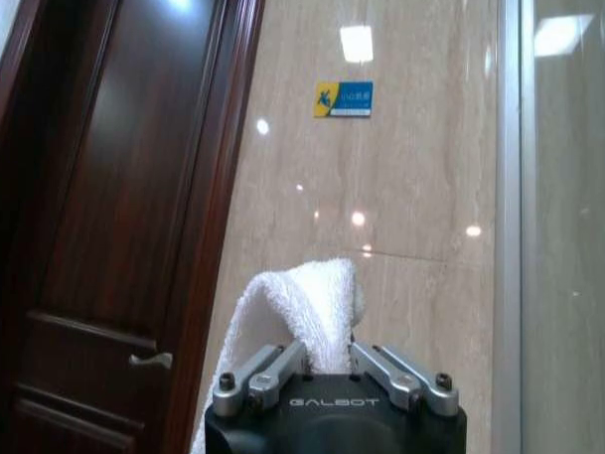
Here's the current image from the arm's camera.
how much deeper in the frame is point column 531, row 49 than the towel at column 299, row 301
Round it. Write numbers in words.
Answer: thirty-eight centimetres
